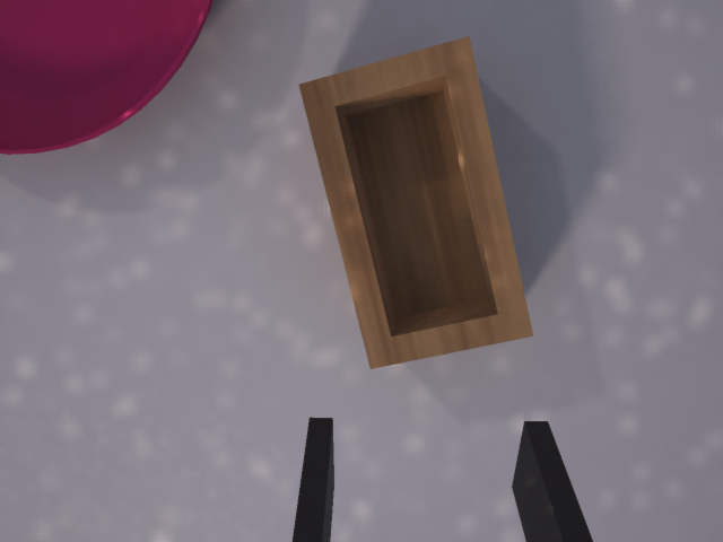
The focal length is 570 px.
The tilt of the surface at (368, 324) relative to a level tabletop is 0°.
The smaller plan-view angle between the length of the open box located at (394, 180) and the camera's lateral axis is 76°.
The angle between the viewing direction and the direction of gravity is 11°.
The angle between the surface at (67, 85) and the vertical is 90°.
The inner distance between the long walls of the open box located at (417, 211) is 3 cm.
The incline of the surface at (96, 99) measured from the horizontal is 29°.
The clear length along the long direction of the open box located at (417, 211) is 7 cm.
